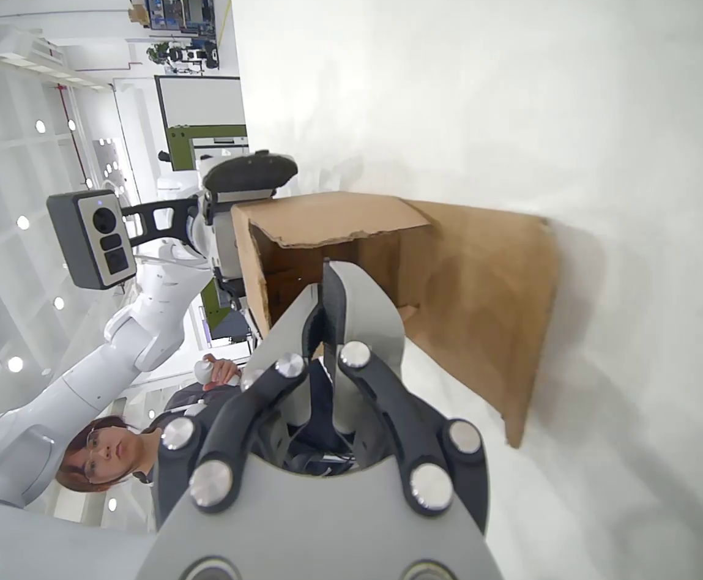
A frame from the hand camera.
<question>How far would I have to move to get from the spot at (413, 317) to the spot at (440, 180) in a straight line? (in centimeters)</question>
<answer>7.1 cm</answer>
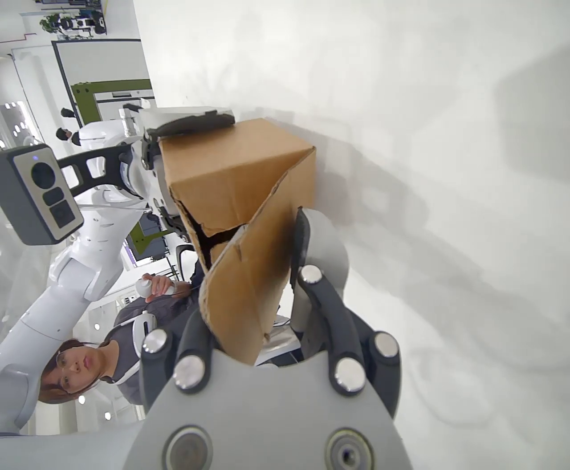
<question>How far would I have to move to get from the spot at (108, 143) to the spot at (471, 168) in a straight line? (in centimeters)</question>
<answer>31.3 cm</answer>
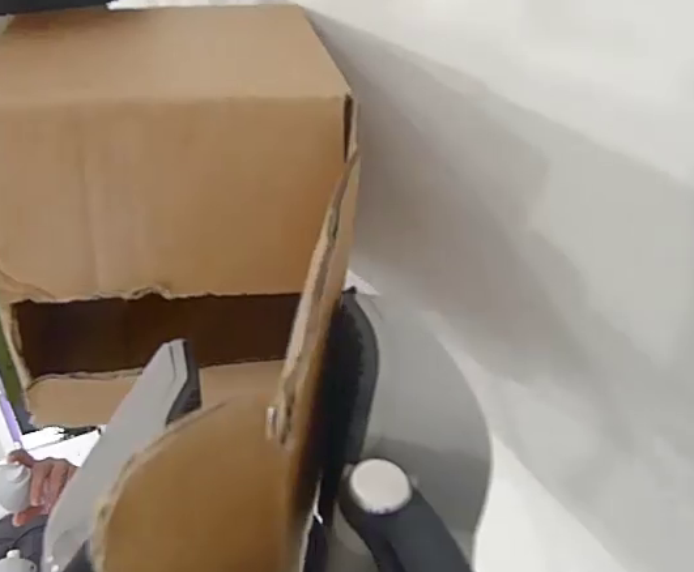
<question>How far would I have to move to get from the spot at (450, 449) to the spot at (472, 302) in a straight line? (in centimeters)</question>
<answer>6.7 cm</answer>
